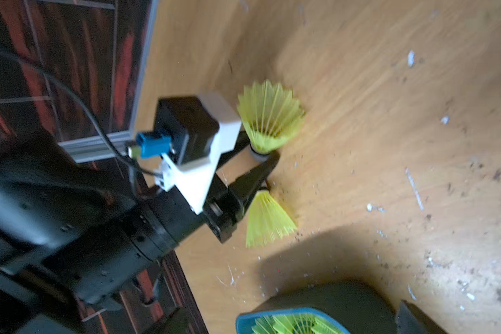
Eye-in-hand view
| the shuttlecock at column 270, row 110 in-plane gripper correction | Left: 1.7 centimeters and up: 5.0 centimeters. |
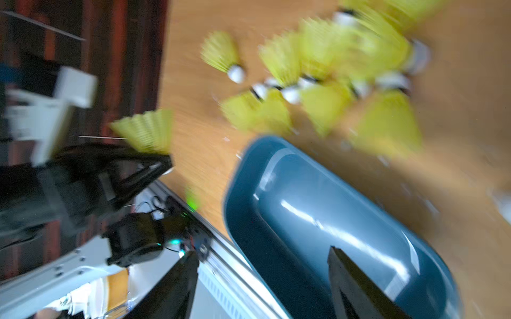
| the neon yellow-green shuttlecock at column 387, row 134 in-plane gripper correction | Right: 12.5 centimeters and up: 3.0 centimeters. |
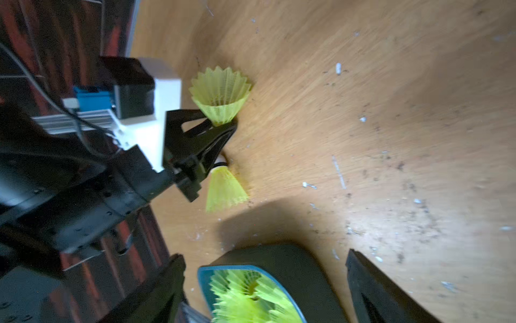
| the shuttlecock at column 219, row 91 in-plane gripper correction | Left: 5.2 centimeters and up: 5.9 centimeters. |
